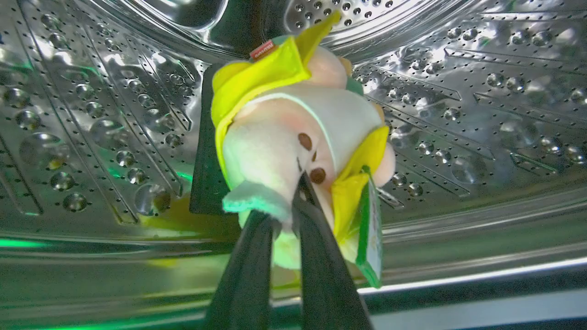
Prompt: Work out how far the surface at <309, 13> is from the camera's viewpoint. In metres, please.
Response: 0.291 m

